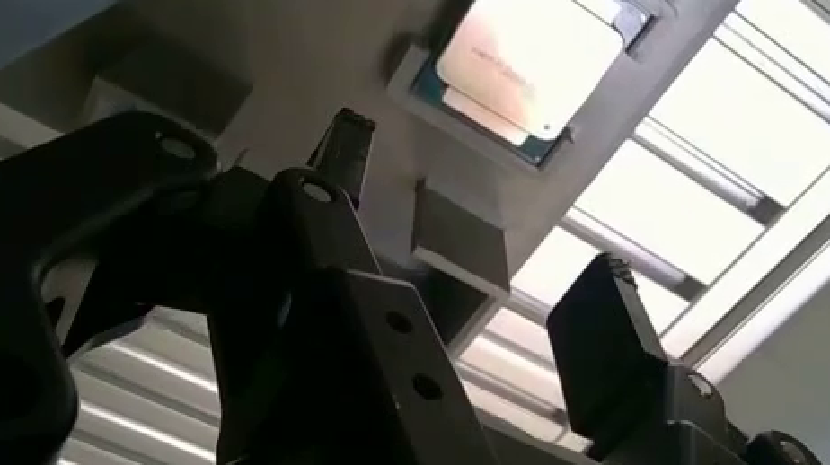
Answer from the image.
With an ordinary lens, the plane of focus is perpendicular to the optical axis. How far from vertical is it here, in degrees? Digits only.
58
